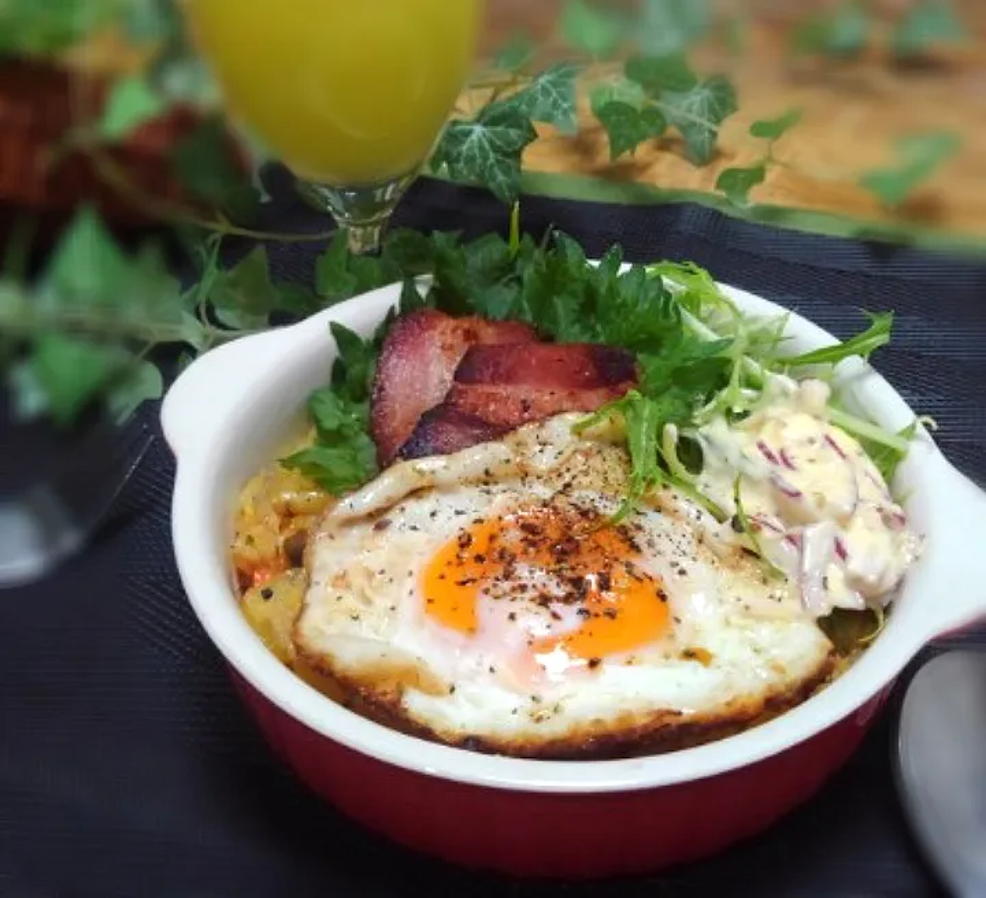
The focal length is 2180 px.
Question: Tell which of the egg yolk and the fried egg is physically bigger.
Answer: The fried egg wins.

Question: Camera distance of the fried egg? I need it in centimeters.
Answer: About 37.7 cm.

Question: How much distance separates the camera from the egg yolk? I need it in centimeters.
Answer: Estimated at 38.5 cm.

